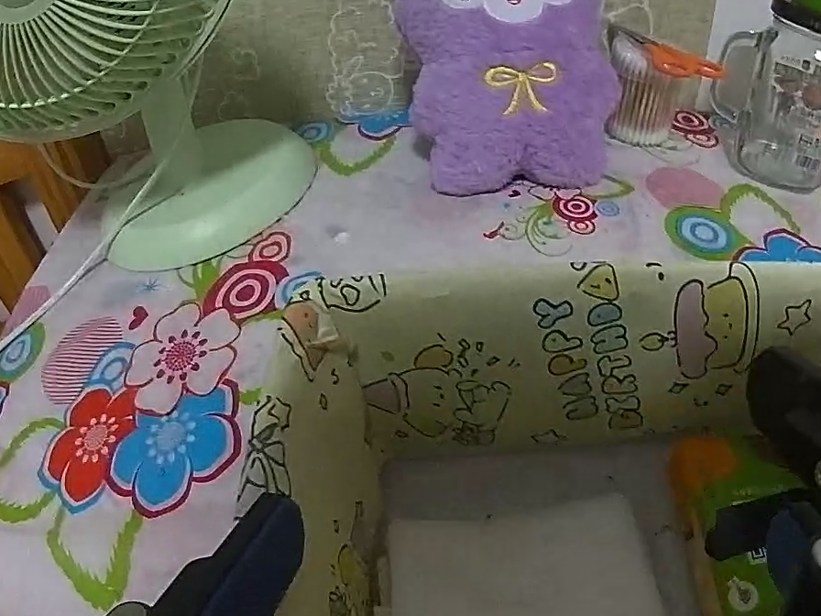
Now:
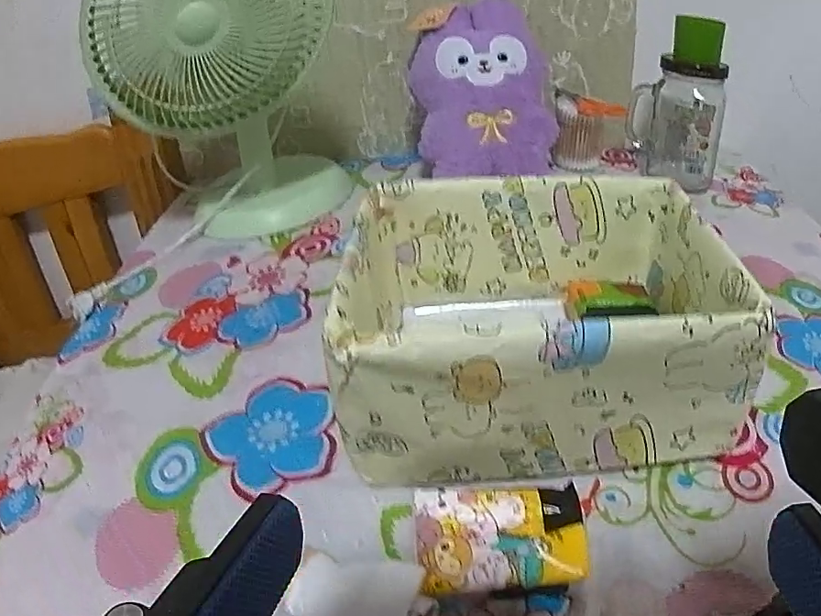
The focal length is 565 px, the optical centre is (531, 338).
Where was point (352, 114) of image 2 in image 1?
[317, 57]
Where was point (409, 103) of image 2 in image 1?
[397, 42]
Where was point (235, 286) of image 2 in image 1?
[136, 370]
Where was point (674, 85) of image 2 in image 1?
[790, 39]
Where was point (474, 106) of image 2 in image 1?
[496, 55]
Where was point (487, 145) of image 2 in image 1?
[515, 116]
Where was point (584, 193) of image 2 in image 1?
[731, 296]
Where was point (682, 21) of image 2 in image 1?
out of view
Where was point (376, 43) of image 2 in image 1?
out of view
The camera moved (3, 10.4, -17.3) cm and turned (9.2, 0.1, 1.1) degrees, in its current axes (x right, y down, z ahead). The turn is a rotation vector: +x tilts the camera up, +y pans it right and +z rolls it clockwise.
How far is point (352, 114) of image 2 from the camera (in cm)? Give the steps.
Same point in image 1: (317, 57)
Lens distortion: too large to triangulate
Depth ≈ 60.3 cm
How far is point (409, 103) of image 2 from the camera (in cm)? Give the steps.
Same point in image 1: (397, 42)
Lens distortion: too large to triangulate
Depth ≈ 60.7 cm
